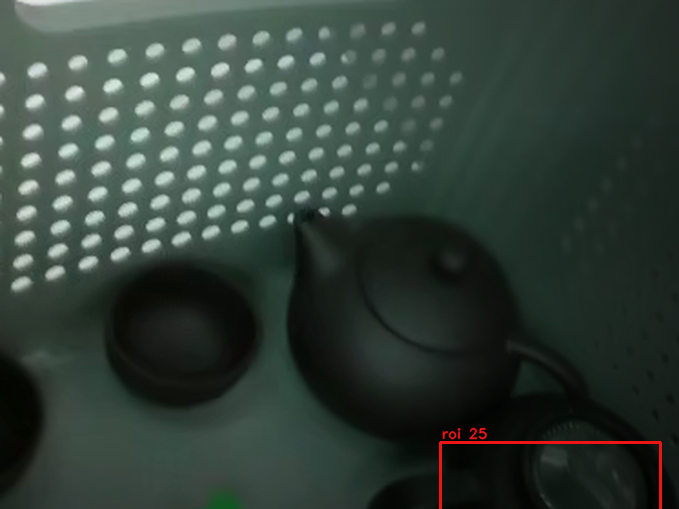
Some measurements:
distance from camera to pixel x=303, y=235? 36.3 cm.
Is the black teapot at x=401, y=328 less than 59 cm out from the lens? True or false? True.
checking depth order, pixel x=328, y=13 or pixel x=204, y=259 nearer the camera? Pixel x=328, y=13.
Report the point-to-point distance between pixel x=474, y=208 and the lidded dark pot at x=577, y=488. 11.0 cm.
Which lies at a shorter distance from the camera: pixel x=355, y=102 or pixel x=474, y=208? Pixel x=355, y=102.
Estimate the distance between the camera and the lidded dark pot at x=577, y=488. 33.6 cm.
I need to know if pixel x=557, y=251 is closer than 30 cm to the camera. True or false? False.
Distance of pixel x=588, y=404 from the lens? 35.9 cm.
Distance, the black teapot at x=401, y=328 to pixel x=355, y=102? 7.2 cm.
